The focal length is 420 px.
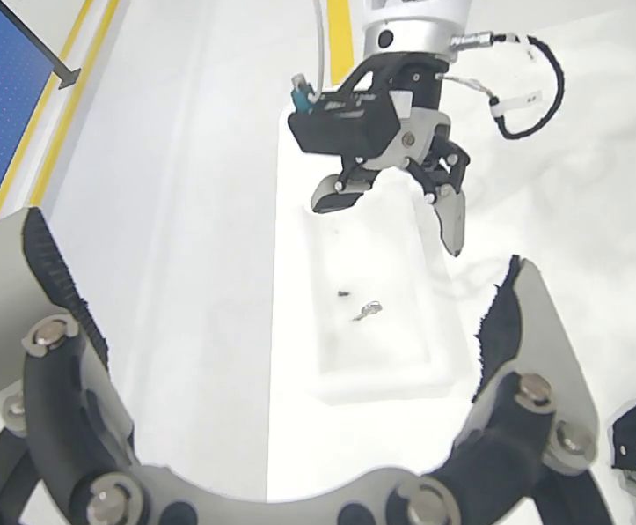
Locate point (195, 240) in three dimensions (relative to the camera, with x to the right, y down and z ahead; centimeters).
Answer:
(-45.0, -8.1, 152.2)

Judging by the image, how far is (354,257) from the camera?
1.874ft

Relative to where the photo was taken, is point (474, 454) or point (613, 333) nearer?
point (474, 454)

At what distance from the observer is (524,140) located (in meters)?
0.581

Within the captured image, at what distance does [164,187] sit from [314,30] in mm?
968

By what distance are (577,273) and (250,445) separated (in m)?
0.933

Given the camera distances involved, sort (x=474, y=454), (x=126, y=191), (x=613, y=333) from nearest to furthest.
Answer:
(x=474, y=454)
(x=613, y=333)
(x=126, y=191)

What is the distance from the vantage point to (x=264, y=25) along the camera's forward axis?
1.965 m

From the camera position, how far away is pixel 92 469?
0.215ft

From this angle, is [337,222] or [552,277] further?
[337,222]

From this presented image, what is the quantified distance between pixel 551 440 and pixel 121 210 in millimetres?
1879

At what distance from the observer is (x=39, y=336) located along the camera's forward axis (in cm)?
8.0

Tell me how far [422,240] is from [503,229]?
3.82 inches

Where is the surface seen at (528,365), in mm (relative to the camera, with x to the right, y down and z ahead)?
(45, 22, 95)

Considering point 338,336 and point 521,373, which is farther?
point 338,336

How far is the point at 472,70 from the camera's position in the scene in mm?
658

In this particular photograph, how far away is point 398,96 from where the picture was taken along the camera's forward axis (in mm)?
322

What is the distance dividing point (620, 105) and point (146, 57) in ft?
7.724

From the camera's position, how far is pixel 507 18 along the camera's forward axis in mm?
1546

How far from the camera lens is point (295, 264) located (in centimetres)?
57.0

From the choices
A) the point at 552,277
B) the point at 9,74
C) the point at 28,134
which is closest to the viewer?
the point at 552,277

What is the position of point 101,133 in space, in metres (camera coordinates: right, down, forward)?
(-1.120, -0.665, 2.032)

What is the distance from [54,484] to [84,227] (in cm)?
197.7
